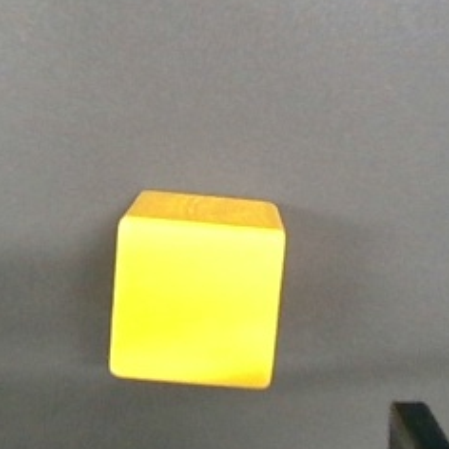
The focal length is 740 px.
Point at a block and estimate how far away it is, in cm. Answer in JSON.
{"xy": [200, 292], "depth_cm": 21.6}
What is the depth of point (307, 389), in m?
0.272
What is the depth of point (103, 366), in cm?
27.3
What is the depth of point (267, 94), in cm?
26.1
